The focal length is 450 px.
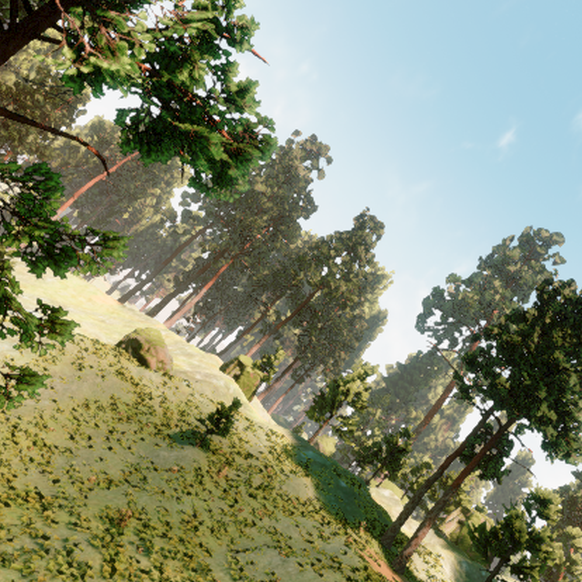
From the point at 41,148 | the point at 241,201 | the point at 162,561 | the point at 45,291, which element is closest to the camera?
the point at 162,561

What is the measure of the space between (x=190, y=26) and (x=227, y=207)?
7396 centimetres

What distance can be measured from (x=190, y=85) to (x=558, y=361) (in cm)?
2842

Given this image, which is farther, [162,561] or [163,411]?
[163,411]

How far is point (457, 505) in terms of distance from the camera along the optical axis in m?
48.8

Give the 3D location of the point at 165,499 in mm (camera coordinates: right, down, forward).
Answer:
(-5777, 9888, 22019)

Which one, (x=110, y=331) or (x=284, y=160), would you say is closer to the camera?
(x=110, y=331)

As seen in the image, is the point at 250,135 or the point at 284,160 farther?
the point at 284,160

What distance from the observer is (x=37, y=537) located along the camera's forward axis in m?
16.1

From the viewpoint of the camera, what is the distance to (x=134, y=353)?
124 feet

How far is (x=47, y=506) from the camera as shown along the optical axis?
1860 centimetres

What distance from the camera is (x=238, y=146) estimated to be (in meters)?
9.03

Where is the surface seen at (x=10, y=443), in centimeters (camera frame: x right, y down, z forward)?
(-1243, 691, 2197)

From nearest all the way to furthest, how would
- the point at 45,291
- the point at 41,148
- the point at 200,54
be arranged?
the point at 200,54 → the point at 45,291 → the point at 41,148

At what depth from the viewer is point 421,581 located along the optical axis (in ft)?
92.1

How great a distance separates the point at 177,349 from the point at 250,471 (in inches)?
1162

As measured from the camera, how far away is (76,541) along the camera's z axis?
16443 mm

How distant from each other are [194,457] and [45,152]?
174ft

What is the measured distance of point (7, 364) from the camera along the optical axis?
8.74 meters

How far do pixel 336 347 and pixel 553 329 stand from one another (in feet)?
142

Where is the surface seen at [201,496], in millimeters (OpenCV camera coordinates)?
(-4380, 10512, 23494)

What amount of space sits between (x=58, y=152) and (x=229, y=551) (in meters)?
69.2

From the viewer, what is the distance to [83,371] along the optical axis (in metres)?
30.1
